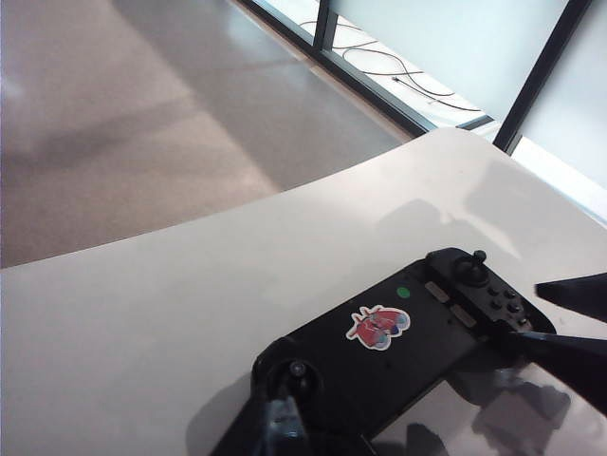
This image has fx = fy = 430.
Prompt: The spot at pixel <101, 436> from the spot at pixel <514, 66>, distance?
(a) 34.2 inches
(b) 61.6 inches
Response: (b) 61.6 inches

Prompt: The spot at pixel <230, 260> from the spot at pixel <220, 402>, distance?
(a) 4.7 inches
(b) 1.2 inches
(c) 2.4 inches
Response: (a) 4.7 inches

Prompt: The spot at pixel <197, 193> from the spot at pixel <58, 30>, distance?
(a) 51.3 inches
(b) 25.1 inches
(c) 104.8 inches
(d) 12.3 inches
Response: (a) 51.3 inches

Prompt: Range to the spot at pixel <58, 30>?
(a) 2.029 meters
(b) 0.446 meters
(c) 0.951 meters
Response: (a) 2.029 meters

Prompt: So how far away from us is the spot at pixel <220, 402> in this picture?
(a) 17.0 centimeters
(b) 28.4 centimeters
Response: (b) 28.4 centimeters

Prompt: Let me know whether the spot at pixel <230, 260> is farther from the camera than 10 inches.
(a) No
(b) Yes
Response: (b) Yes

